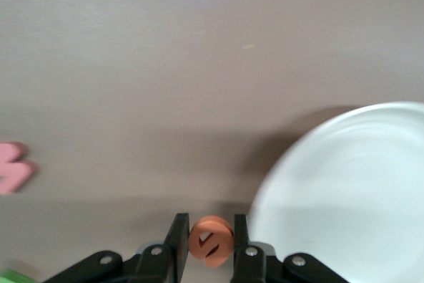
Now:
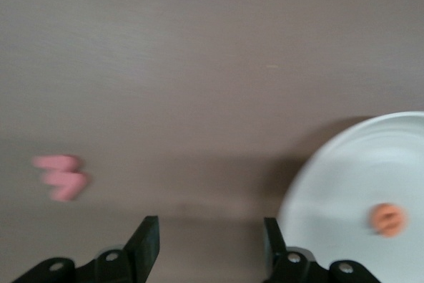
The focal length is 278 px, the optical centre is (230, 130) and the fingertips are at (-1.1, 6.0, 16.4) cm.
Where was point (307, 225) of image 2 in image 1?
[281, 217]
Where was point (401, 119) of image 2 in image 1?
[387, 110]
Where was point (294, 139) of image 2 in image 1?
[274, 127]
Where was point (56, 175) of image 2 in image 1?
out of view
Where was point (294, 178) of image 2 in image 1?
[272, 169]
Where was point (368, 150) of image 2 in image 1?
[350, 141]
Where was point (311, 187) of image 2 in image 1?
[288, 179]
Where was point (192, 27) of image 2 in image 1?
out of view
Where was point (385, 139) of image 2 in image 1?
[369, 130]
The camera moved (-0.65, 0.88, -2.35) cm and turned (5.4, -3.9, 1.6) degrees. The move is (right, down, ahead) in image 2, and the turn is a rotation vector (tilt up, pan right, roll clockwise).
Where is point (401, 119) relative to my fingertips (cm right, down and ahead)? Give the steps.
In image 1: (387, 110)
Lens distortion: small
Corrected for the turn = (387, 110) rotated by (-5.4, 3.9, -1.6) degrees = (412, 131)
Parallax in y = 131 - 119 = 12 px
Pixels from centre = 131 - 130 = 1 px
Depth = (focal length · move down - pixels from centre · move ahead) / parallax = (278 · 0.88 - 1 · (-2.35)) / 12 = (244.64 - (-2.35)) / 12 = 246.99 / 12 = 20.6 cm
Right of the camera = (x - centre x) · depth / focal length = (401 - 230) · 20.6 / 278 = 12.7 cm
Down from the camera = (y - centre y) · depth / focal length = (119 - 130) · 20.6 / 278 = -0.8 cm
Offset = (right, down, depth) - fingertips = (12.7, -0.8, 20.6) - (-1.1, 6.0, 16.4) = (13.8, -6.8, 4.2) cm
Would closing now pinch that exact spot? no
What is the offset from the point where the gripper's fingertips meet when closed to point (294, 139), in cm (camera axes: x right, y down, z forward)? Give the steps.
In image 1: (274, 127)
Lens distortion: small
Corrected for the turn = (274, 127) rotated by (-5.4, 3.9, -1.6) degrees = (294, 152)
Parallax in y = 152 - 139 = 13 px
Pixels from centre = 152 - 130 = 22 px
Depth = (focal length · move down - pixels from centre · move ahead) / parallax = (278 · 0.88 - 22 · (-2.35)) / 13 = (244.64 - (-51.7)) / 13 = 296.34 / 13 = 22.8 cm
Right of the camera = (x - centre x) · depth / focal length = (294 - 230) · 22.8 / 278 = 5.2 cm
Down from the camera = (y - centre y) · depth / focal length = (139 - 130) · 22.8 / 278 = 0.7 cm
Offset = (right, down, depth) - fingertips = (5.2, 0.7, 22.8) - (-1.1, 6.0, 16.4) = (6.3, -5.3, 6.4) cm
Would closing now pinch that exact spot? no
